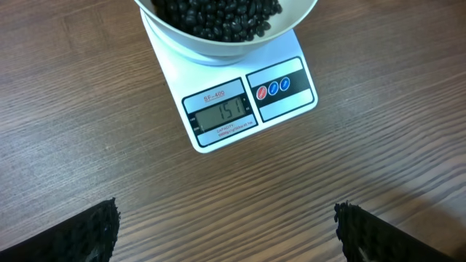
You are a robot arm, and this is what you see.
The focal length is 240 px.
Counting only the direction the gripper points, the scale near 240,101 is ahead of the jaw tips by 17 centimeters.
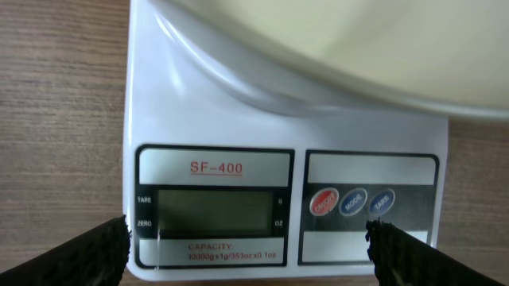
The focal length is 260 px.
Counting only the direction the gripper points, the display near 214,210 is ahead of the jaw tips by 2 centimeters.
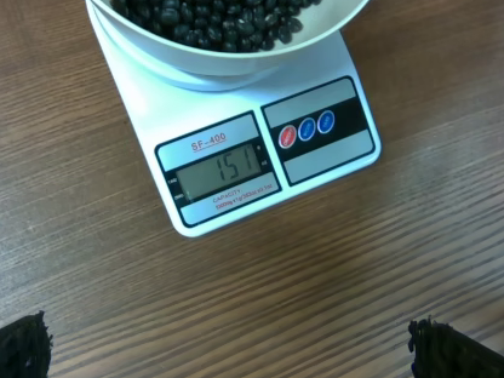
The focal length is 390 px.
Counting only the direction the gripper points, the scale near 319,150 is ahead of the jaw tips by 18 centimeters.
